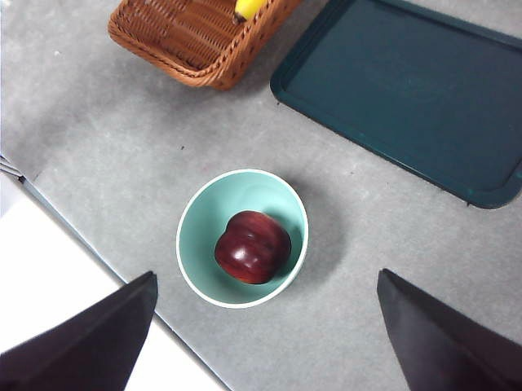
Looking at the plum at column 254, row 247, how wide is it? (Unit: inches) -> 2.3
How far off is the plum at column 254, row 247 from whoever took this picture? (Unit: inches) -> 12.0
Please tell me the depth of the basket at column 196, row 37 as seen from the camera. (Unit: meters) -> 0.467
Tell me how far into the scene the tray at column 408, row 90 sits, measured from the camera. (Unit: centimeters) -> 36.5
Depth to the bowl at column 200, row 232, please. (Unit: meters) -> 0.344
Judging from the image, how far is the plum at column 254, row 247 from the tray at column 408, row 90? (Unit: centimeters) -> 21.8
